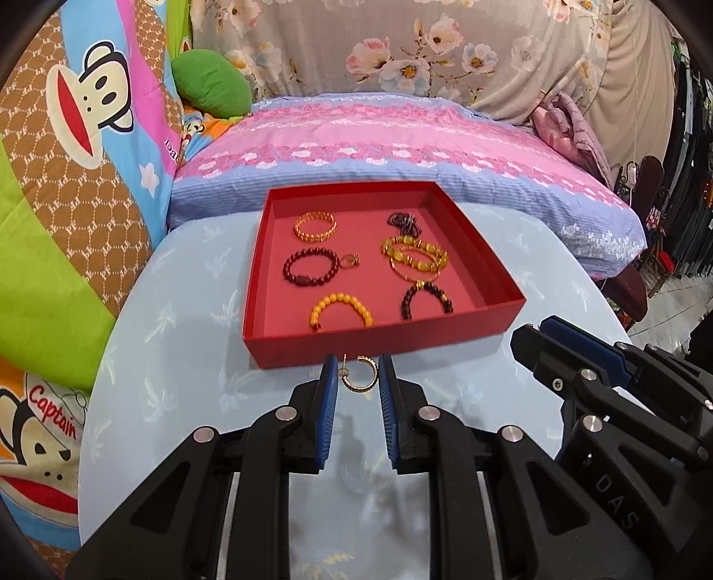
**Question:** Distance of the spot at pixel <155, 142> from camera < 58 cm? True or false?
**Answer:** true

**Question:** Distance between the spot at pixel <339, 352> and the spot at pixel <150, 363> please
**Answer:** 195 mm

